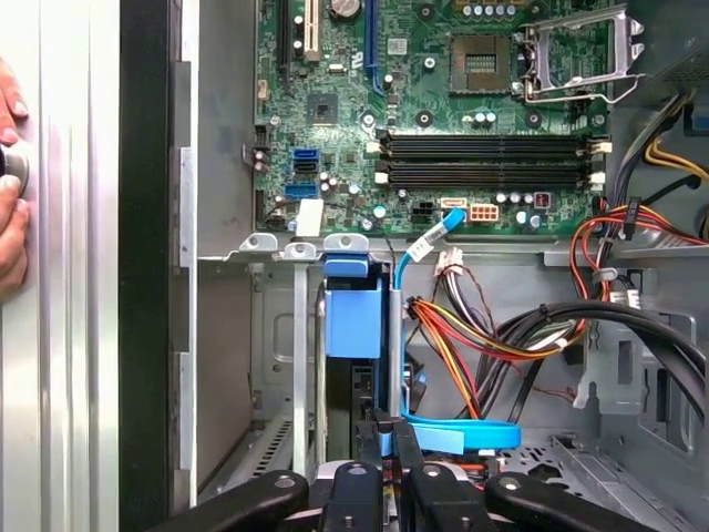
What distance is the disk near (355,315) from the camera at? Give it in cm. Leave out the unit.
17.1
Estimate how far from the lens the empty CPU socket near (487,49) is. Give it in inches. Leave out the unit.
12.0
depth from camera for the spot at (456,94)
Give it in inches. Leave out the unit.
12.1
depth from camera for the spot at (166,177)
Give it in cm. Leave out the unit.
15.8
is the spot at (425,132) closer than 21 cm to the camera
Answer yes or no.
no
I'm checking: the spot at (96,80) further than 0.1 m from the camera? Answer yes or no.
yes
